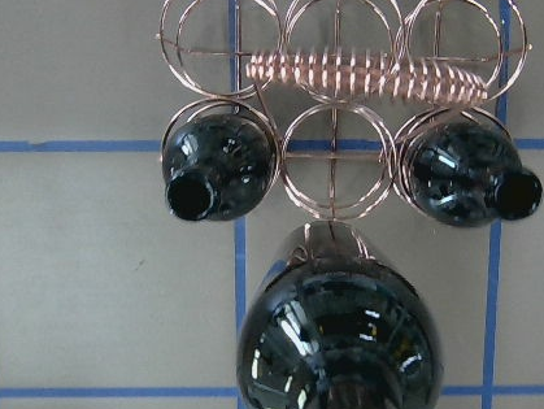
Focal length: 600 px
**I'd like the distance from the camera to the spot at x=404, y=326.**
I'd say 20.9cm.

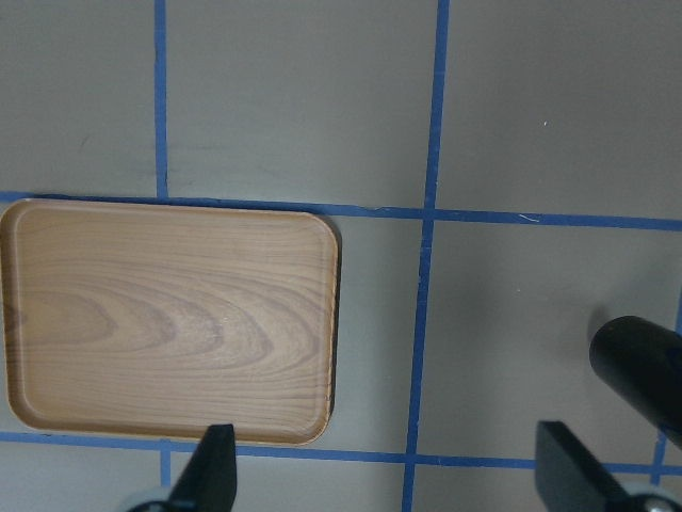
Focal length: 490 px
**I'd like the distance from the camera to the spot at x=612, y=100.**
I'd say 43.3cm.

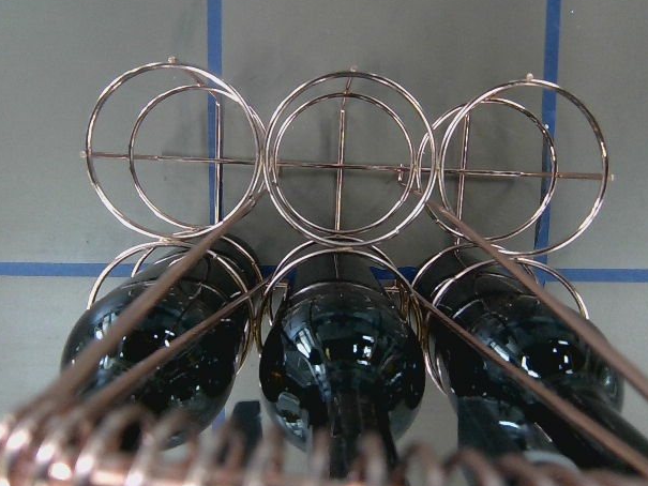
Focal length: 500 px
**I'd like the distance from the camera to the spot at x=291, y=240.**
I'd say 36.3cm.

